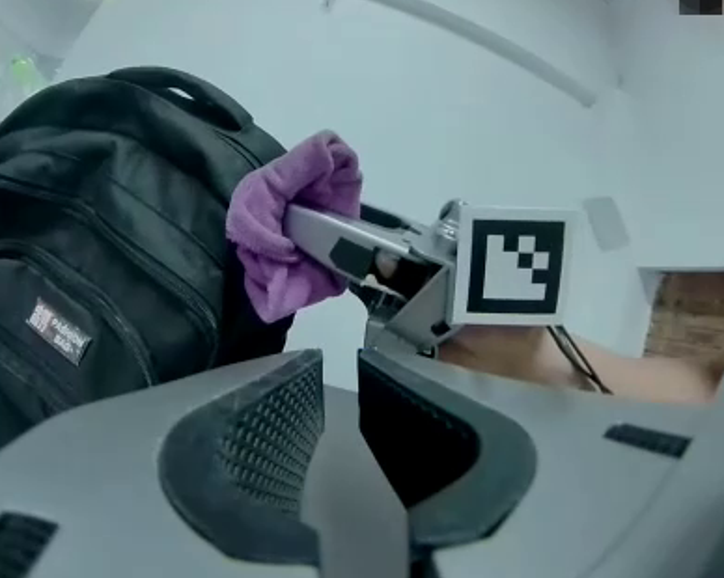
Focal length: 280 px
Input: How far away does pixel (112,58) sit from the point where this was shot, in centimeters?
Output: Its depth is about 59.0 centimeters.
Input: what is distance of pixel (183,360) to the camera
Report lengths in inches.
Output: It's roughly 6.4 inches from the lens.
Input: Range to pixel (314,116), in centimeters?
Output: Around 75.8 centimeters.
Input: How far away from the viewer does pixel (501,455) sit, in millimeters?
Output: Approximately 57 millimeters.
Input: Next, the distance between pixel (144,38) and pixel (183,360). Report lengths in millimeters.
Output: About 1252 millimeters, straight-line.
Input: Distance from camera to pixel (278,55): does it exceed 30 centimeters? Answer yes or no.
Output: Yes
